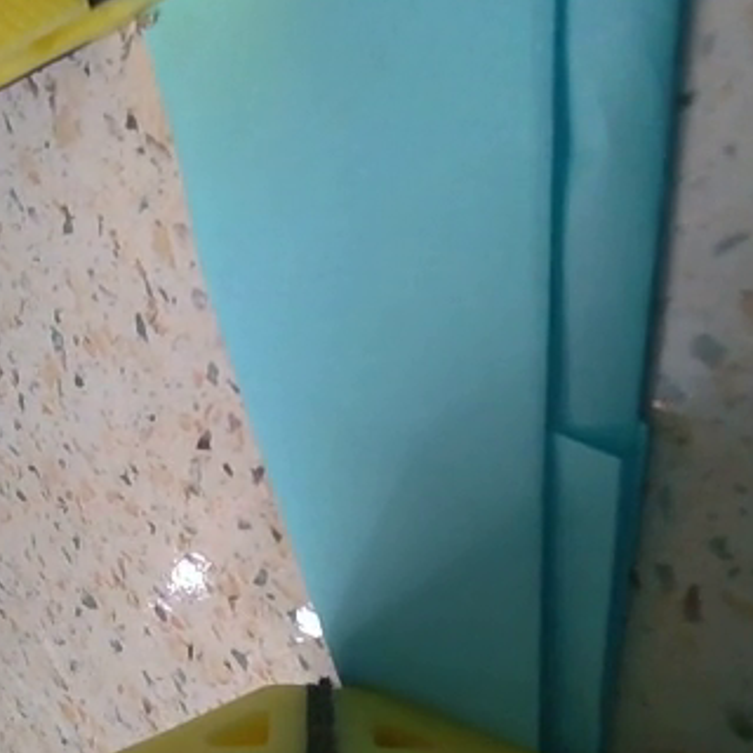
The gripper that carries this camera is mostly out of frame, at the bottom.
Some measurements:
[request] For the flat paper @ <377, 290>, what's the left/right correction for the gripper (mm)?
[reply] 4 millimetres right
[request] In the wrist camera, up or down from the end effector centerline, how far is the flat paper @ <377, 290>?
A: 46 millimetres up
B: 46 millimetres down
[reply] A
